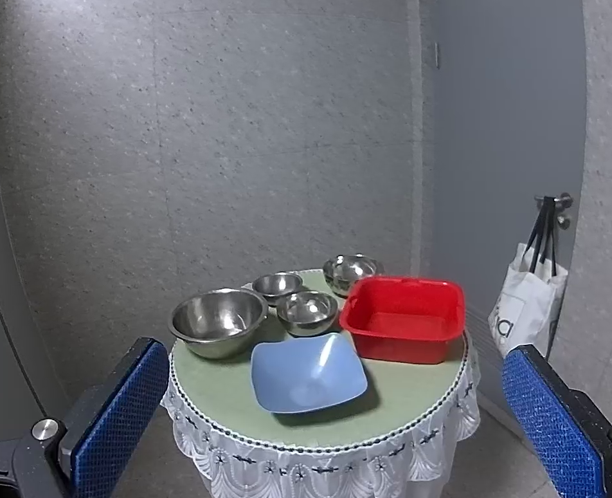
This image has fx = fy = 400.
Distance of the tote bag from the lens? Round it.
approximately 131 cm
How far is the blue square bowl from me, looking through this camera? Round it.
approximately 75 cm
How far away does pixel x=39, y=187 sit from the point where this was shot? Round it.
approximately 130 cm
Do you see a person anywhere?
no
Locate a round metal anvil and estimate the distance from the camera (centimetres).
I don't see any round metal anvil in this image.
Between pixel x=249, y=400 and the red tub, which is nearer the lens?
pixel x=249, y=400
